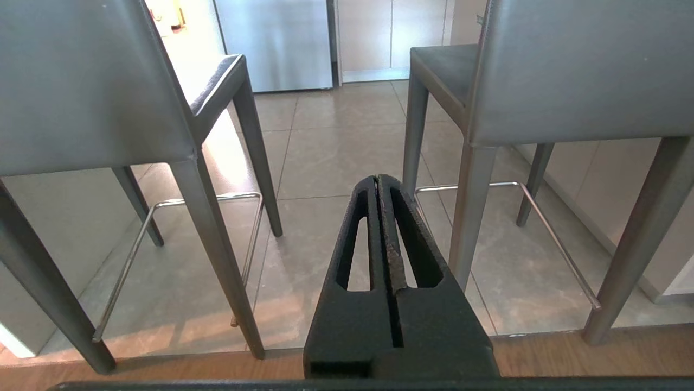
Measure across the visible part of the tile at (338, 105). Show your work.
Real span ~ 56.7 cm
Edges: (296, 108), (399, 102)
Span in the image = sqrt((399 - 296)**2 + (108 - 102)**2) = 103 px
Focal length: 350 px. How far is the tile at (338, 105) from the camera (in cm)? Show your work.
Distance from the camera = focal length * real span / span in the image = 350 * 56.7 / 103 = 192.7 cm
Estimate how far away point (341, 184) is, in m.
1.346
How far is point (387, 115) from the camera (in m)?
1.834
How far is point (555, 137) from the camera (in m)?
0.484
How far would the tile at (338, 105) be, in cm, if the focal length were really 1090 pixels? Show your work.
Distance from the camera = focal length * real span / span in the image = 1090 * 56.7 / 103 = 600.0 cm
